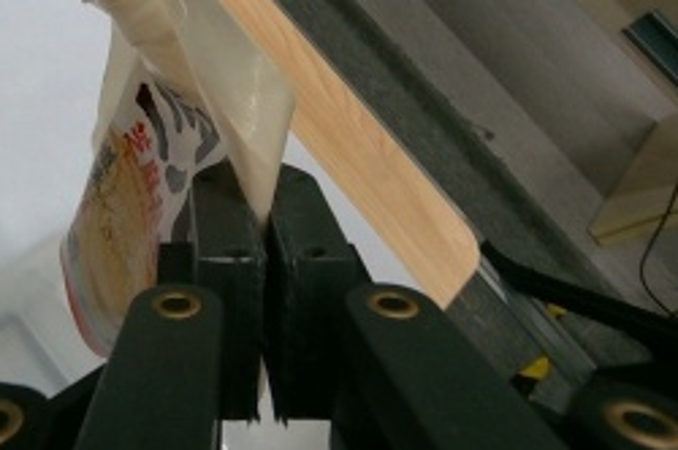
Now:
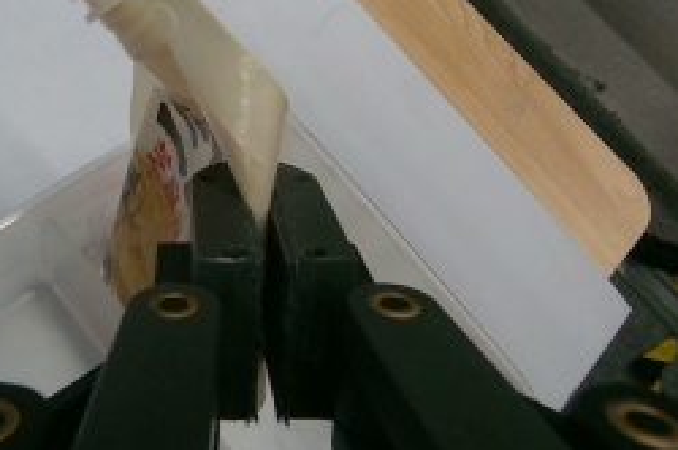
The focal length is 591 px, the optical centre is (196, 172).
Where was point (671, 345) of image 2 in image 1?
[542, 363]
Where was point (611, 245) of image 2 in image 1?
[449, 285]
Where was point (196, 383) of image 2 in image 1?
on the gripper
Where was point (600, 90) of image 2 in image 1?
[489, 138]
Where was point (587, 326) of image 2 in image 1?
hidden
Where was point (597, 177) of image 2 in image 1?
[441, 231]
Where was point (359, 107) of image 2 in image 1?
hidden
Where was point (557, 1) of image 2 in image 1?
[454, 58]
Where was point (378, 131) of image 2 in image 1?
hidden
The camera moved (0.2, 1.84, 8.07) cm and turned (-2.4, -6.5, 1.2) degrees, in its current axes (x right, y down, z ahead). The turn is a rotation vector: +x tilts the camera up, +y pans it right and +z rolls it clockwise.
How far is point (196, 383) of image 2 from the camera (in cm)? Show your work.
In image 1: it moves with the camera, so can't triangulate
Depth ≈ 5.7 cm
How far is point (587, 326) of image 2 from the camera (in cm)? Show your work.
In image 1: hidden, so can't triangulate
Depth ≈ 27.0 cm
